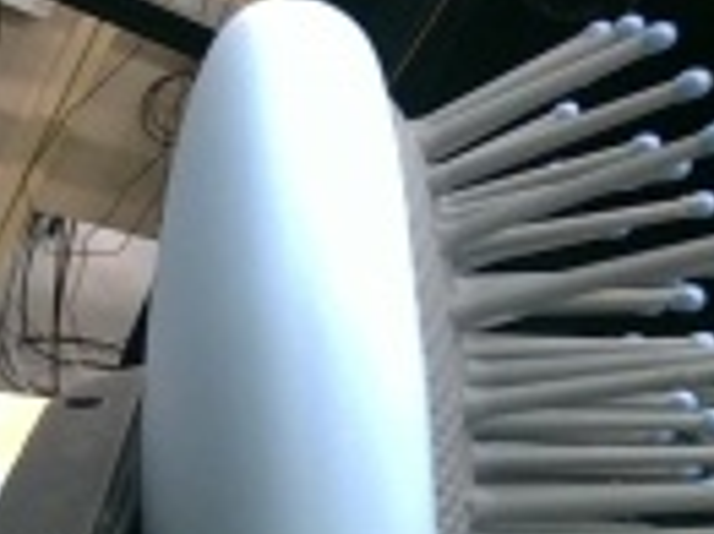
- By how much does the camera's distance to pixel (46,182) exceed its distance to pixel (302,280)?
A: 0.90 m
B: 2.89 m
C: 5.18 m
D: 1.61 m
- D
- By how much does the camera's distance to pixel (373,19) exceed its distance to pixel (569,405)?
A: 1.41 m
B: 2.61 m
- A
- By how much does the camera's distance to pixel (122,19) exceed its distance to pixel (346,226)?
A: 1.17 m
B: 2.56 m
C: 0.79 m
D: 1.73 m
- A
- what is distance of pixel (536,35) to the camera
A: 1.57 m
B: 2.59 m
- A
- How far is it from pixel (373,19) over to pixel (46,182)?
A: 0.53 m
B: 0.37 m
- A
